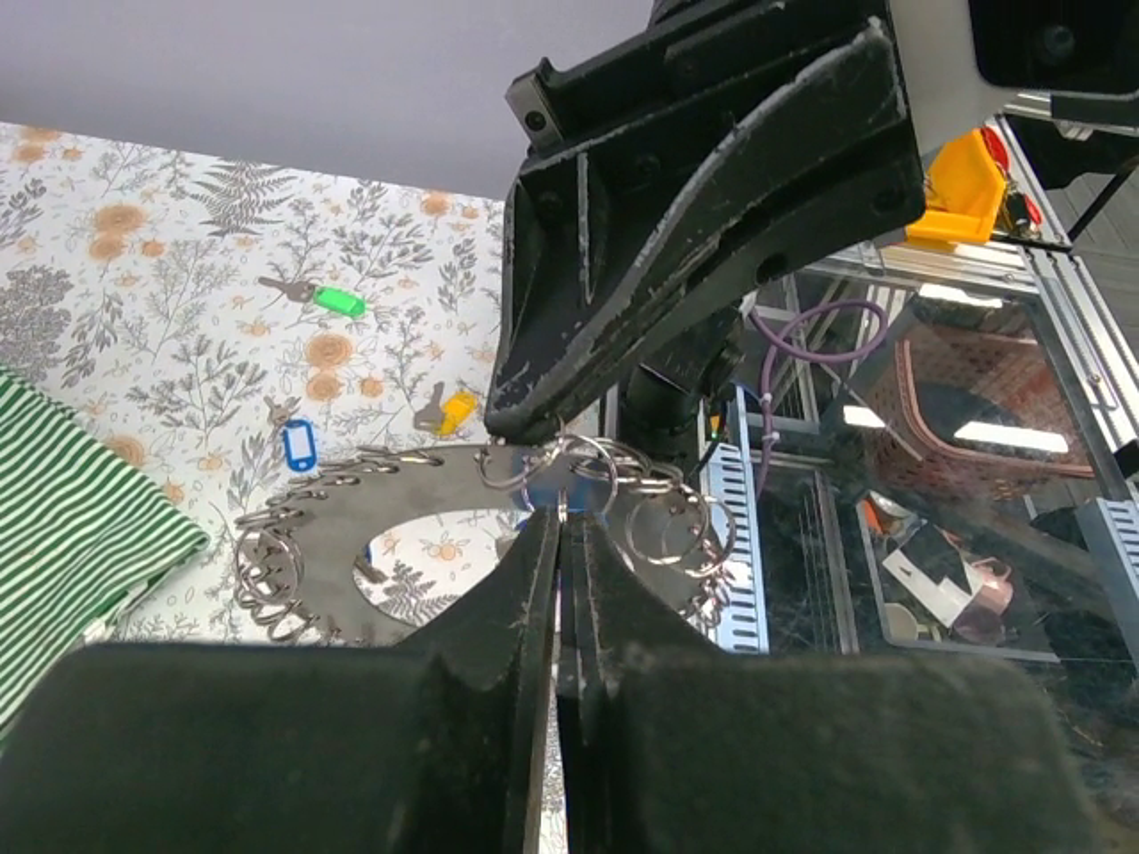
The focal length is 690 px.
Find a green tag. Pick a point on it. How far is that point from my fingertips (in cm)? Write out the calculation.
Where the fingertips would meet: pixel (556, 523), depth ≈ 14.9 cm
Green tag: pixel (339, 301), depth ≈ 63.8 cm
Ahead = object depth - fingertip depth = 63.8 - 14.9 = 48.9 cm
Right of the fingertips ≈ -21.4 cm
Down from the fingertips ≈ -14.4 cm
Total distance = √(ahead² + right² + down²) = √(48.9² + (-21.4)² + (-14.4)²) = 55.3 cm
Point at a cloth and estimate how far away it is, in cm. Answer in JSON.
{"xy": [93, 532], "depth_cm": 47.2}
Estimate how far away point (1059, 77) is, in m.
0.152
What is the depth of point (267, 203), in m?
0.700
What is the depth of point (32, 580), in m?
0.448
